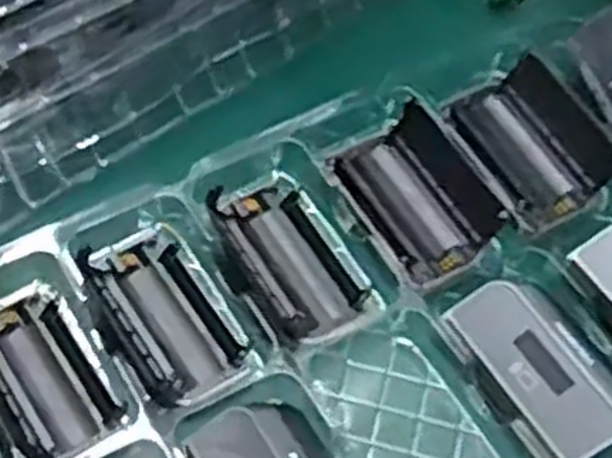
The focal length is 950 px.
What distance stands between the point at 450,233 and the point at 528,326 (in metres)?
0.060

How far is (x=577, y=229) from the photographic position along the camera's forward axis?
0.426 m

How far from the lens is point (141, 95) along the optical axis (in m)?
0.427

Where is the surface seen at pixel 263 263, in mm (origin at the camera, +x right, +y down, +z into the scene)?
(-19, 15, 399)

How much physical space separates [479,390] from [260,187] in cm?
12.5

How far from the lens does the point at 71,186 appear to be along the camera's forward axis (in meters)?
0.424

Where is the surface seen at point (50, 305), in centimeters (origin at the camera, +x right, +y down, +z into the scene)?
(-10.5, 3.2, 37.7)

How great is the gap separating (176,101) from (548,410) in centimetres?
21.0

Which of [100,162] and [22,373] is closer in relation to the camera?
[22,373]

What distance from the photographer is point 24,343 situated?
367mm

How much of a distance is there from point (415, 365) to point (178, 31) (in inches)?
6.91

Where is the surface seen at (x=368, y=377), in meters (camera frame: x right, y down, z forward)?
(0.023, 0.060, 0.384)

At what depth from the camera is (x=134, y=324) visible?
37.5 centimetres

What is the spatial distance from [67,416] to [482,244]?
0.186 metres

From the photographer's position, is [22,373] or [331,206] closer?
[22,373]

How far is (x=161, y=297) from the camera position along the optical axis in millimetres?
386

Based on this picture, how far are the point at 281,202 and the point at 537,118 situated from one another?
12.2 cm

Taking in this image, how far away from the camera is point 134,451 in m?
0.344

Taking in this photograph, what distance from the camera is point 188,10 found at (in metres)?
0.418

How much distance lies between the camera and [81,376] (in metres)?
0.362
